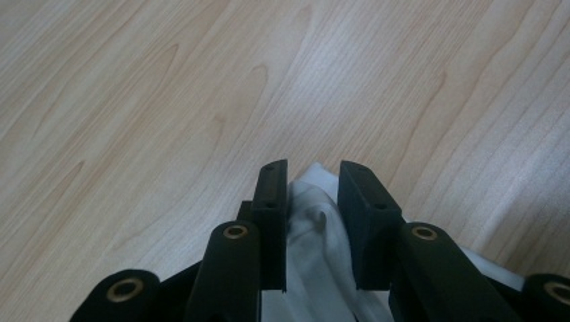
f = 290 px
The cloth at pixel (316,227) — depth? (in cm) Maybe 10.1 cm.
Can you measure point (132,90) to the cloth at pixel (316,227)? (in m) Around 0.162 m.
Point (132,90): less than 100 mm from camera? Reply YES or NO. NO
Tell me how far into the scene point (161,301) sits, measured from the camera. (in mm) It's roughly 57 mm from the lens.
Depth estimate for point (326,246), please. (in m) The depth is 0.097 m.
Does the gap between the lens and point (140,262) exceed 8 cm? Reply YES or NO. YES
